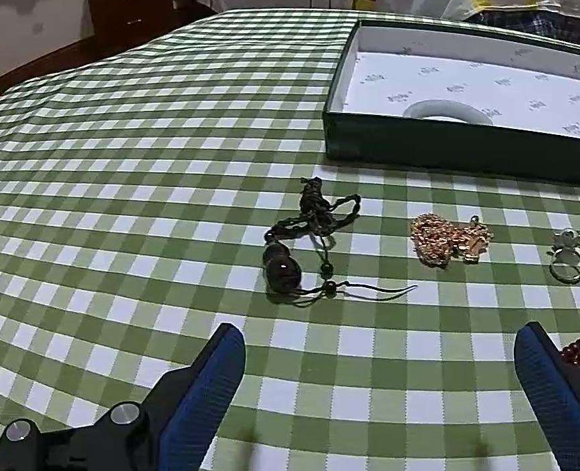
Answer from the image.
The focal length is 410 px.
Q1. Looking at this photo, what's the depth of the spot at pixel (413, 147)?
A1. 23.8 cm

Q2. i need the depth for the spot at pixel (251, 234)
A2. 22.0 cm

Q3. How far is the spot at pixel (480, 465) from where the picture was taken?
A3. 12.3 cm

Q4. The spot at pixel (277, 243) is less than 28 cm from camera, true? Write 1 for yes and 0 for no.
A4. 1

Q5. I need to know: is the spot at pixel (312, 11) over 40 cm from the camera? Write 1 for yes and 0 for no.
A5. 1

